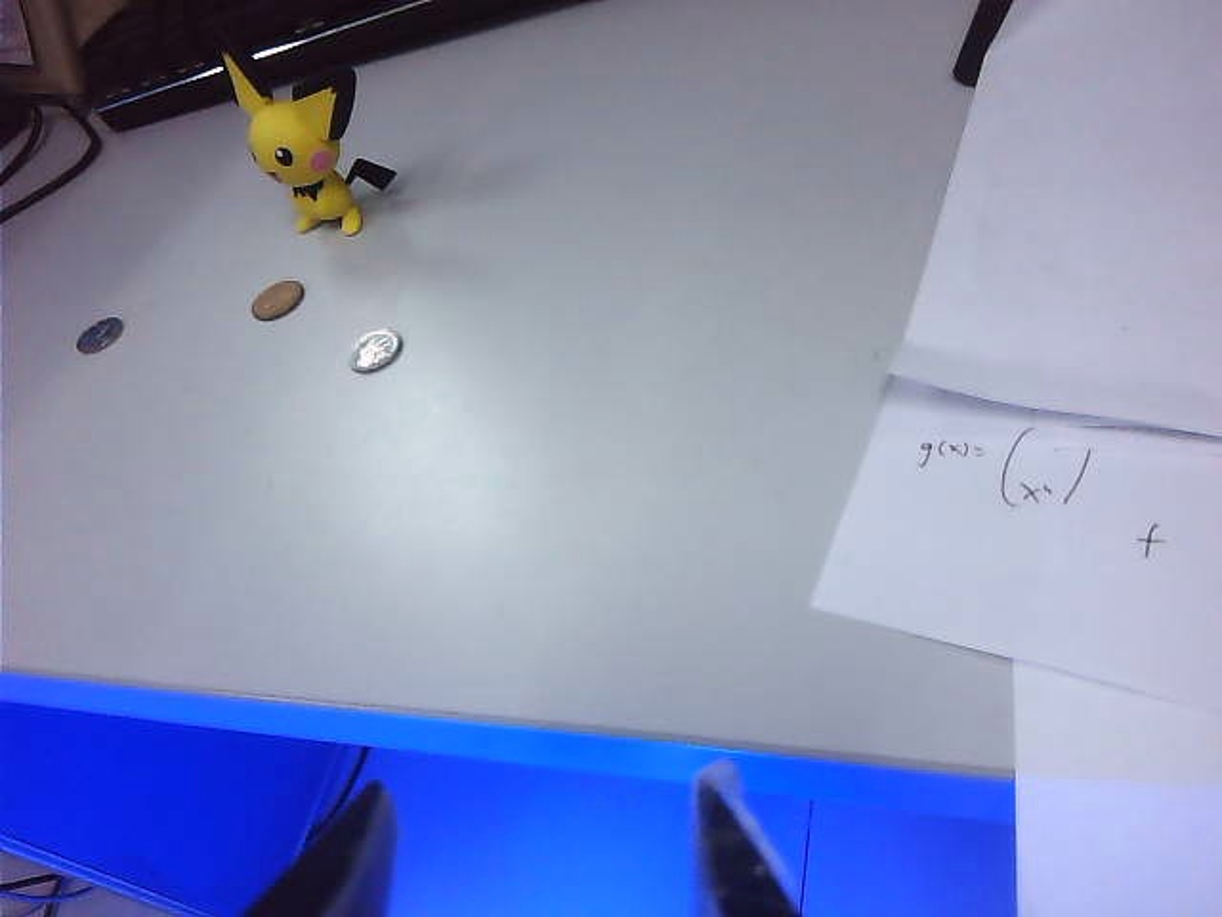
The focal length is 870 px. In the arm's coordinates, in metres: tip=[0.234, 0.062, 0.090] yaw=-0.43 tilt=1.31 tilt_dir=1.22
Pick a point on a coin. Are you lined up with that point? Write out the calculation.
Coin: at (279, 300)
Spot straight below the gripper: below the picture
Offset right in the picture ≈ -0.147 m
Offset up in the picture ≈ 0.223 m
Picture right, in the arm's axes = (cos(yaw), sin(yaw)) = (cos(-0.43), sin(-0.43)) = (0.909, -0.417)
Picture up, in the arm's axes = (-sin(yaw), cos(yaw)) = (0.417, 0.909)
Move = offset right × picture right + offset up × picture up = -0.147 × (0.909, -0.417) + 0.223 × (0.417, 0.909) = (-0.041, 0.264) m
New position = tip + move = (0.234, 0.062) + (-0.041, 0.264) = (0.193, 0.326) m
Length of the move = √((-0.041)² + 0.264²) = 0.267 m
Lined up (within 0.02 m)? 0.267 ≥ 0.02, so no
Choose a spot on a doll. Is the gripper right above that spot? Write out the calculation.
Doll: at (306, 163)
Spot straight below the gripper: below the picture
Offset right in the picture ≈ -0.123 m
Offset up in the picture ≈ 0.251 m
Picture right, in the arm's axes = (cos(yaw), sin(yaw)) = (cos(-0.43), sin(-0.43)) = (0.909, -0.417)
Picture up, in the arm's axes = (-sin(yaw), cos(yaw)) = (0.417, 0.909)
Move = offset right × picture right + offset up × picture up = -0.123 × (0.909, -0.417) + 0.251 × (0.417, 0.909) = (-0.007, 0.279) m
New position = tip + move = (0.234, 0.062) + (-0.007, 0.279) = (0.227, 0.341) m
Length of the move = √((-0.007)² + 0.279²) = 0.279 m
Lined up (within 0.02 m)? 0.279 ≥ 0.02, so no
